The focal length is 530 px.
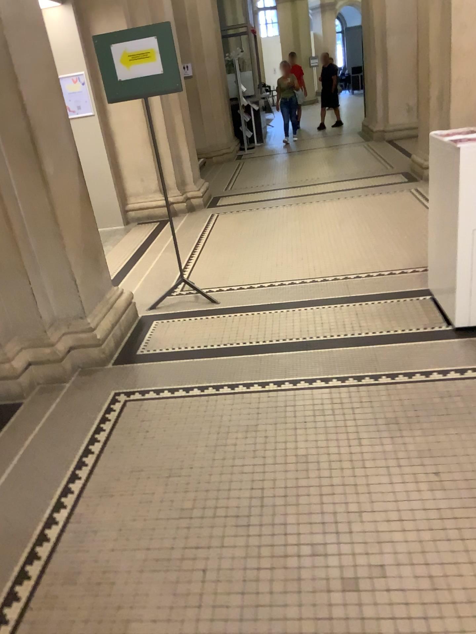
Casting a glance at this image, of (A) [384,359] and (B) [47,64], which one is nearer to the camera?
(A) [384,359]

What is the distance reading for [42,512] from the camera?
2062 mm

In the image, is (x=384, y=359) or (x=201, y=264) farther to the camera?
(x=201, y=264)

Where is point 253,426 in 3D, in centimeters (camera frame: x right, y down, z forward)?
(7, 53, 238)

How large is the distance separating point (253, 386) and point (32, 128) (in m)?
1.79

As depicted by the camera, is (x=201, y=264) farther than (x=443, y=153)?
Yes

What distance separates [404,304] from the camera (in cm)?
329

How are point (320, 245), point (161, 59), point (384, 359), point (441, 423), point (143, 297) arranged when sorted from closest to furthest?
point (441, 423)
point (384, 359)
point (161, 59)
point (143, 297)
point (320, 245)

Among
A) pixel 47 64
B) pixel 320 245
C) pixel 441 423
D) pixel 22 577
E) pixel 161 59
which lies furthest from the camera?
pixel 320 245

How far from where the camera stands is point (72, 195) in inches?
117

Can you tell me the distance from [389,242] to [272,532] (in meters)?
3.04

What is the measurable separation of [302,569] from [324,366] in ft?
3.96

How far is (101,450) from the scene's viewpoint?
238 cm

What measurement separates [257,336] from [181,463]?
44.5 inches

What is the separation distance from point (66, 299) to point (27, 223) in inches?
19.6

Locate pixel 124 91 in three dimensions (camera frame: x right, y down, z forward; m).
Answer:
(-0.73, -1.41, 3.40)

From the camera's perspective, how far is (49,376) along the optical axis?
2.95m

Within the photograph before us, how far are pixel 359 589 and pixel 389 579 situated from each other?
96mm

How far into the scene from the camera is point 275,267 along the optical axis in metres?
4.23

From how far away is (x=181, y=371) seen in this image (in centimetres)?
295

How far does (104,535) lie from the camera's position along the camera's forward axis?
1.91m

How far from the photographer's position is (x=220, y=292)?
3.93 metres

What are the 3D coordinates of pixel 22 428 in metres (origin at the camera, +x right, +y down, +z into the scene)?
(-1.08, 0.60, 2.64)
